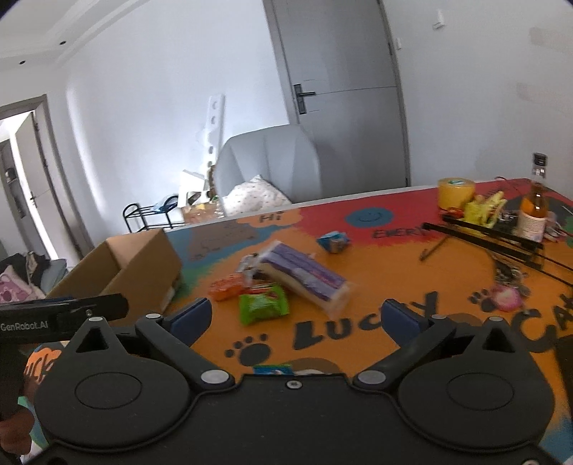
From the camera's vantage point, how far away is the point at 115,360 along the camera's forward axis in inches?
2.09

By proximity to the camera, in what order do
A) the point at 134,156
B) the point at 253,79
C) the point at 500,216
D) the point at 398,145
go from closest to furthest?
the point at 500,216 < the point at 253,79 < the point at 398,145 < the point at 134,156

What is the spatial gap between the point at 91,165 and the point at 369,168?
9.107 feet

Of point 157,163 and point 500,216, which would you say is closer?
point 500,216

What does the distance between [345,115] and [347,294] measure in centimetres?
185.8

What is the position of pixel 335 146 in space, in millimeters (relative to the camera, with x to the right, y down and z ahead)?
(316, -692, 1979)

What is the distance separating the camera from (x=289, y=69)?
171.8 centimetres

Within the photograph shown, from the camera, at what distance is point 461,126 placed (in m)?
0.99

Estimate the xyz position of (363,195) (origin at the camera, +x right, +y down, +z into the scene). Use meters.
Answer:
(0.168, -0.098, 0.632)

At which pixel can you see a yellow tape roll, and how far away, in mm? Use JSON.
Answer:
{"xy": [455, 191], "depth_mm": 443}

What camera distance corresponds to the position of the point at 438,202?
495 mm

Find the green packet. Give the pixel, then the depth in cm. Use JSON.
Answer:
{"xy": [263, 304], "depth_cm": 31.2}

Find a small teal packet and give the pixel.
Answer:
(274, 369)

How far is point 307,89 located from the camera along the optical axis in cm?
178.7

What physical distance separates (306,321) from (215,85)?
2069 mm

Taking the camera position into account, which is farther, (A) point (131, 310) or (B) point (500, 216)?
(B) point (500, 216)

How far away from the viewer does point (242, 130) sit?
1.96 metres

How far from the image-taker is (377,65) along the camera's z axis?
5.401ft

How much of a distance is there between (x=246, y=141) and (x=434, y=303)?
1.10 m

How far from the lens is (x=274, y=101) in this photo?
6.067 feet

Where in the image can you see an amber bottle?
[535, 211]
